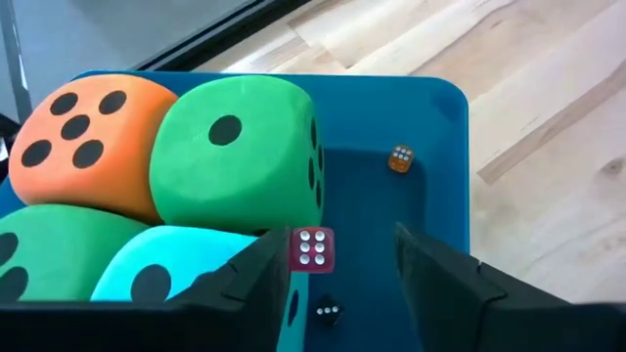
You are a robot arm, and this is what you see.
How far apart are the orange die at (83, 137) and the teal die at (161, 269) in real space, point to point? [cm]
Around 9.1 cm.
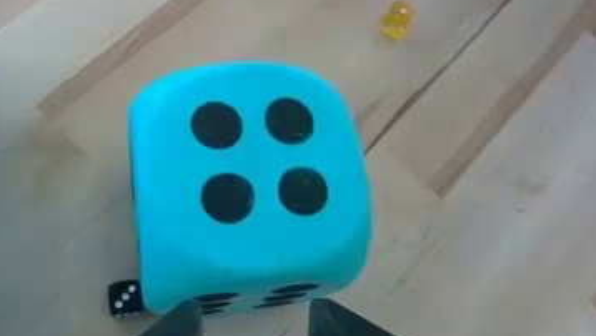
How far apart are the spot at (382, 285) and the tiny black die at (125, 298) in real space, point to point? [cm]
Around 11.9 cm.
